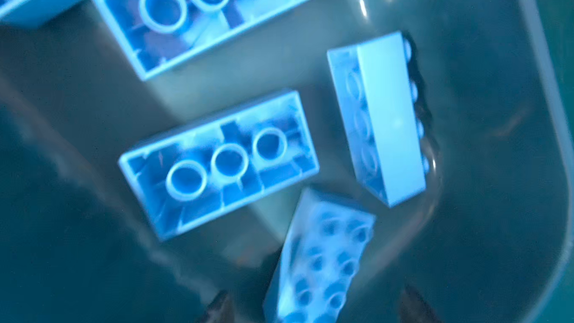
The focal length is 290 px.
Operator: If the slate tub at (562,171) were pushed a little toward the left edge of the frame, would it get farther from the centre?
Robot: No
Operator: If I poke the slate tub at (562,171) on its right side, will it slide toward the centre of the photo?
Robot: Yes
